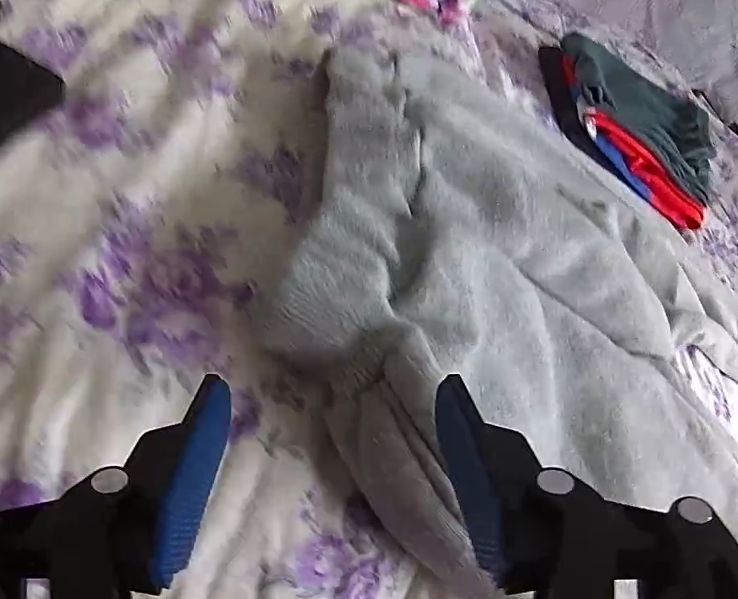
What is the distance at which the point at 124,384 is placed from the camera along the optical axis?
0.463 feet

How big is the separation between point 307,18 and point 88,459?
0.349 meters

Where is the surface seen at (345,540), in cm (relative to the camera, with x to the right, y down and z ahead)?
(-0.7, 8.2, 15.4)

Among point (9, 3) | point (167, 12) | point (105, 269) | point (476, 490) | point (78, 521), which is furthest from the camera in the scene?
point (167, 12)

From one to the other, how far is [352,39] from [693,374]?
41.5 centimetres

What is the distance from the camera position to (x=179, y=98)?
0.217 metres

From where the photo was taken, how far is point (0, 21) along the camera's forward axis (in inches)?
7.38

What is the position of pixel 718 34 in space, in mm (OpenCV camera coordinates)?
(677, -479, 654)

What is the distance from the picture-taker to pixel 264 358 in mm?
172

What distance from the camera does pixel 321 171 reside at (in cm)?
24.6

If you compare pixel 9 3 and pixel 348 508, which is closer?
pixel 348 508

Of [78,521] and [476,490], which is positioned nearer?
[78,521]

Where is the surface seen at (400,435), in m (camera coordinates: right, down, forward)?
(0.010, 0.044, 0.155)

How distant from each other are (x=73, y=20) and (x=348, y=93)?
17.3cm

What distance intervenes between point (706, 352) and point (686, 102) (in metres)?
0.363

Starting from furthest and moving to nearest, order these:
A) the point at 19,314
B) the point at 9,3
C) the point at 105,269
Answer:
1. the point at 9,3
2. the point at 105,269
3. the point at 19,314

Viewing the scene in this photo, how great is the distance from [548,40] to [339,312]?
74.8 cm

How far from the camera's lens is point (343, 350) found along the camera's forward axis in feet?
0.543

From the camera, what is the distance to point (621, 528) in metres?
0.071

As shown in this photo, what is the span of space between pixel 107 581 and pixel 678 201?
670mm

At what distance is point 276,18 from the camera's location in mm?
318

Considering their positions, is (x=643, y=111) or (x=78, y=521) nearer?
(x=78, y=521)

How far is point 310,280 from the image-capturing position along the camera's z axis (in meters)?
0.168
